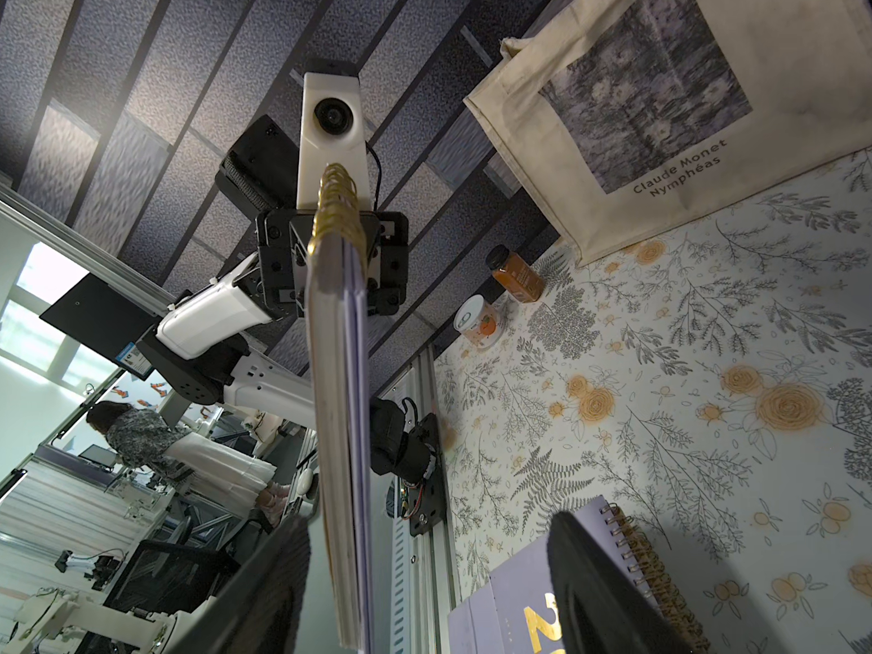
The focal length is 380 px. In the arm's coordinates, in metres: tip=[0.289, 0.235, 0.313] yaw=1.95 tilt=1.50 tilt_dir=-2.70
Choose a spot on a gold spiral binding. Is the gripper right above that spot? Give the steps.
Gold spiral binding: at (664, 591)
Spot straight below the gripper: below the picture
Error right in the picture ≈ -0.028 m
Error up in the picture ≈ 0.080 m
Picture right, in the arm's axes = (cos(yaw), sin(yaw)) = (cos(1.95), sin(1.95)) = (-0.370, 0.929)
Picture up, in the arm's axes = (-sin(yaw), cos(yaw)) = (-0.929, -0.370)
Move = error right * picture right + error up * picture up = -0.028 * (-0.370, 0.929) + 0.080 * (-0.929, -0.370) = (-0.064, -0.056) m
Goal = tip + move = (0.289, 0.235) + (-0.064, -0.056) = (0.225, 0.179) m
Length of the move = sqrt((-0.064)^2 + (-0.056)^2) = 0.085 m
Lined up (within 0.02 m)? 0.085 >= 0.02, so no
